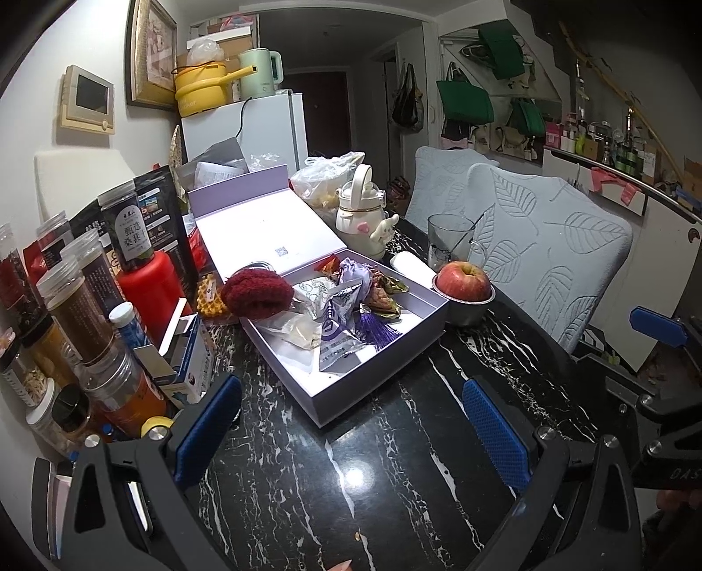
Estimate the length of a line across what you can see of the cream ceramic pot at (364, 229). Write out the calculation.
Physical size ≈ 15.8 cm
Opposite edges: (345, 184), (383, 254)
Apparent size = √((383 − 345)² + (254 − 184)²) = 80 px
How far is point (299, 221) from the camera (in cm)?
50.1
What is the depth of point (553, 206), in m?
0.440
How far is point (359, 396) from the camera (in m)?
0.293
